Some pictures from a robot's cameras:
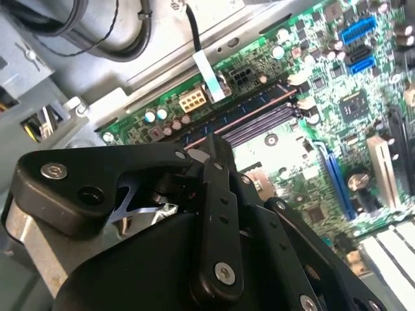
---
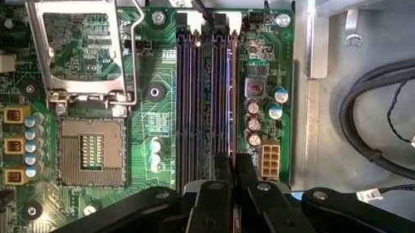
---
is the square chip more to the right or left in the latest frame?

left

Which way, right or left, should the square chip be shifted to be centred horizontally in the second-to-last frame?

left

